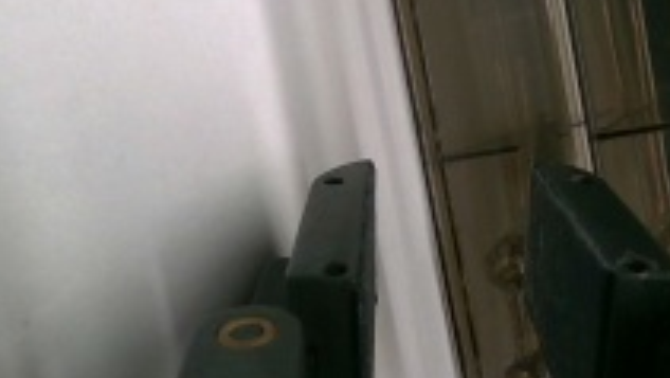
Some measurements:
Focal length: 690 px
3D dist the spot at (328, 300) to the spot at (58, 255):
3.0 centimetres
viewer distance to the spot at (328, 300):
7.1 centimetres
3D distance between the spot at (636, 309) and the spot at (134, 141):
6.2 centimetres
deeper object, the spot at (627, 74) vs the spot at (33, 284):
the spot at (627, 74)
